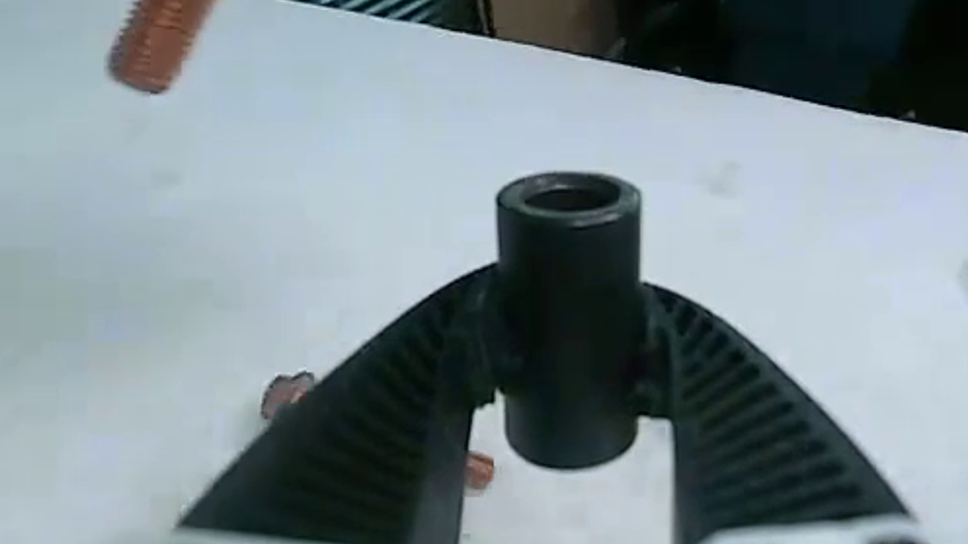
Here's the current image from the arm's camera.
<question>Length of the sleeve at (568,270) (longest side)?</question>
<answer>0.042 m</answer>
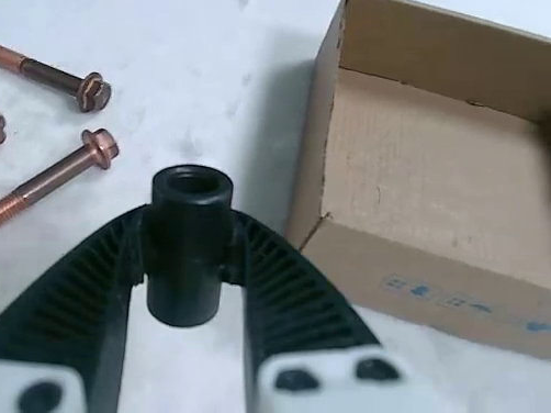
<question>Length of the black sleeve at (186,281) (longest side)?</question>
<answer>0.041 m</answer>
